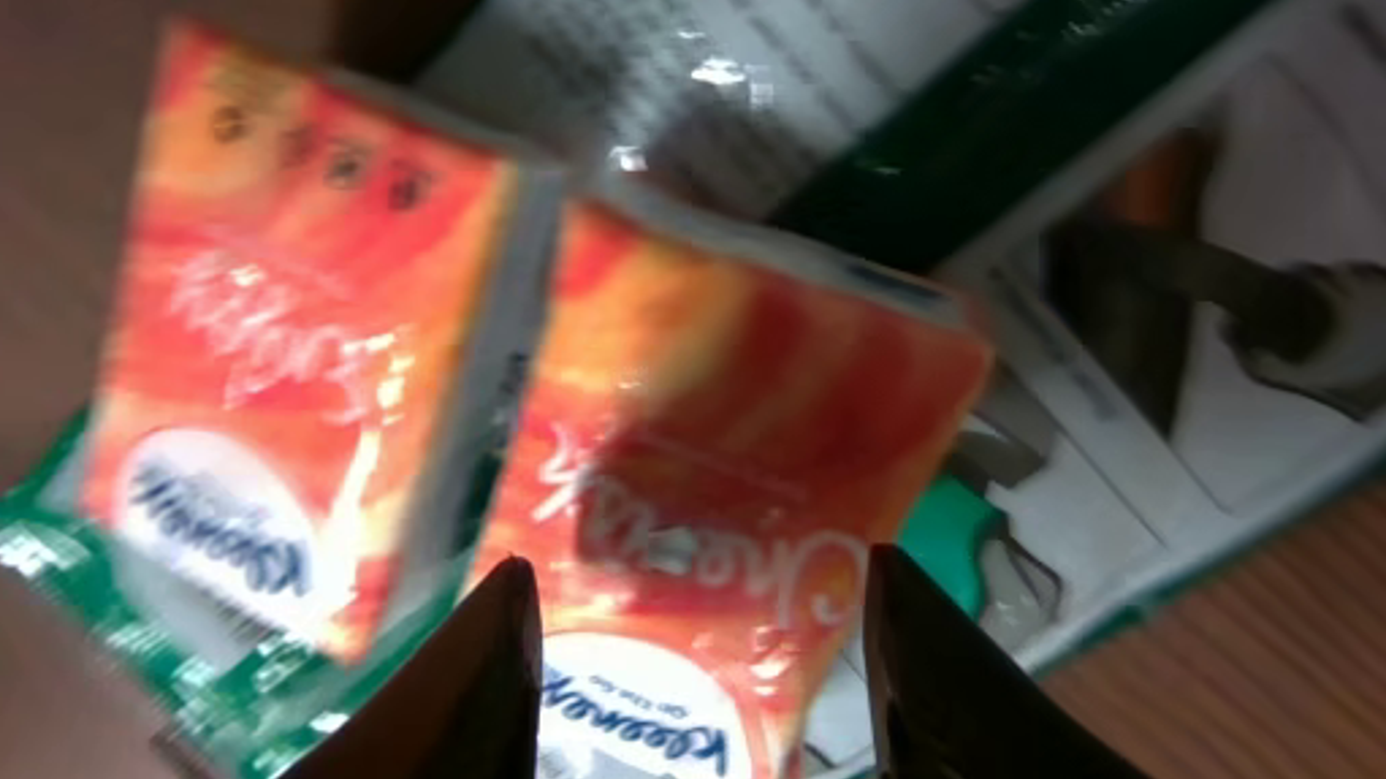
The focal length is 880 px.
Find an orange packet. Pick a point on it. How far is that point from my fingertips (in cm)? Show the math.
Where the fingertips would meet: pixel (682, 632), depth ≈ 9.5 cm
Orange packet: pixel (332, 240), depth ≈ 10.7 cm
Forward = object depth - fingertip depth = 10.7 - 9.5 = 1.2 cm
Right of the fingertips ≈ -4.2 cm
Down from the fingertips ≈ -4.3 cm
Total distance = √(forward² + right² + down²) = √(1.2² + (-4.2)² + (-4.3)²) = 6.1 cm
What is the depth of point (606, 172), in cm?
12.7
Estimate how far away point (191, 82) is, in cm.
11.0
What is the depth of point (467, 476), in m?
0.119
